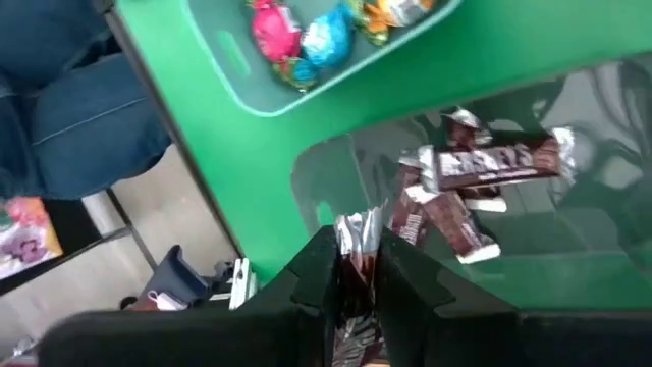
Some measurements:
When the dark brown wrapped candy at pixel (355,250) and point (121,215) are compared by distance to the camera, the closer is the dark brown wrapped candy at pixel (355,250).
The distance between the lens and point (30,323) is 86.1 inches.
Point (179,178) appears at a camera distance of 67.5 inches.
From where the picture was taken, point (403,81) is about 8.8 inches away.
From where the picture was taken, point (400,142) is about 9.4 inches away.
Between point (361,225) and point (515,157), the greater distance from the camera belongs to point (515,157).
The distance separating point (403,81) and the dark brown wrapped candy at pixel (355,250) is roughly 6.6 inches.
